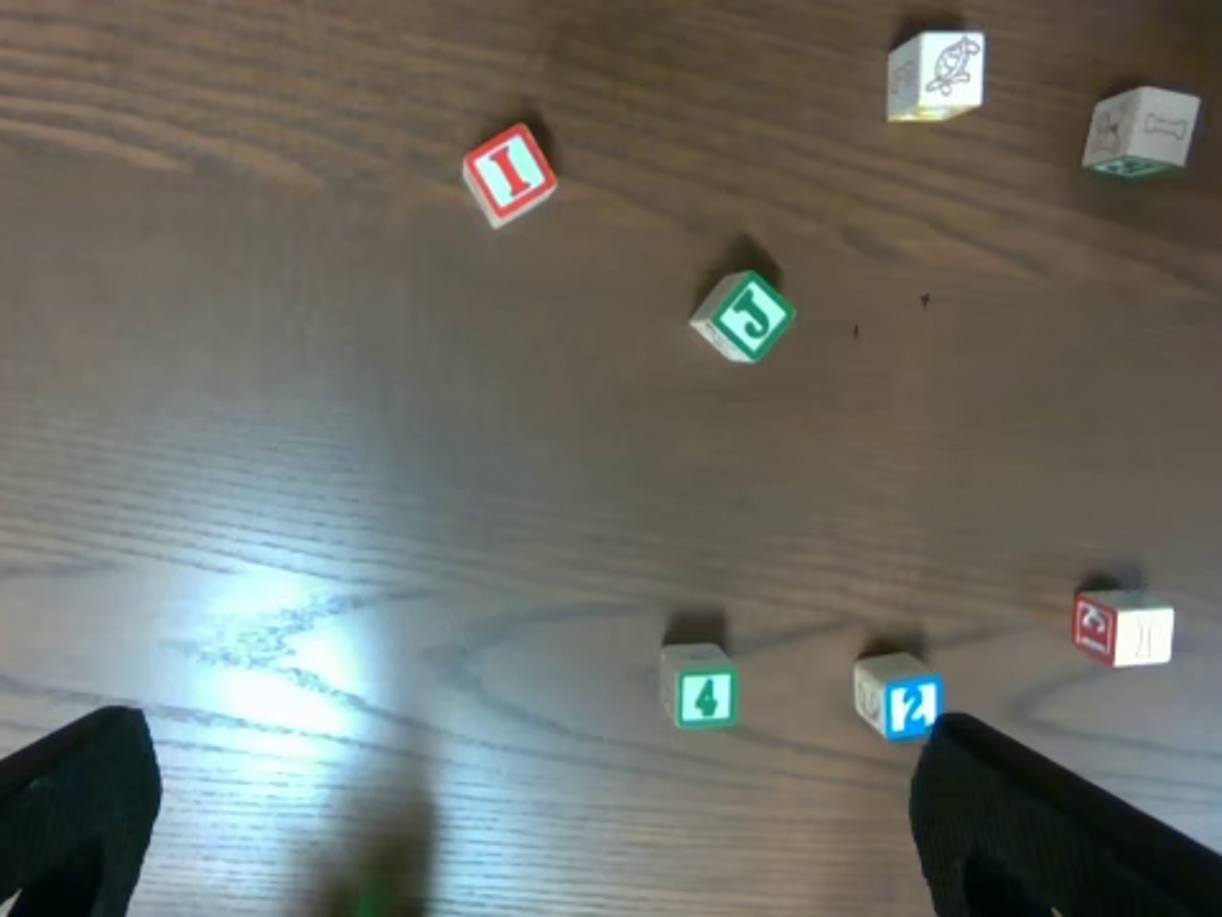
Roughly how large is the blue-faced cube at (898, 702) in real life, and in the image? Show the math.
True size ~ 4.2 cm
Edges: (898, 653), (898, 739)
Size in pixels = 739 - 653 = 86 px
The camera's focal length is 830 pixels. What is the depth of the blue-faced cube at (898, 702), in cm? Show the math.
Distance = focal length * true size / size in pixels = 830 * 4.2 / 86 = 40.5 cm
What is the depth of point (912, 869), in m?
0.449
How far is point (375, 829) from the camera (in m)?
0.415
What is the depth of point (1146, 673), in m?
0.445
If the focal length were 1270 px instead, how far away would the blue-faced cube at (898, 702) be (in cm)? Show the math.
Distance = focal length * true size / size in pixels = 1270 * 4.2 / 86 = 62.0 cm
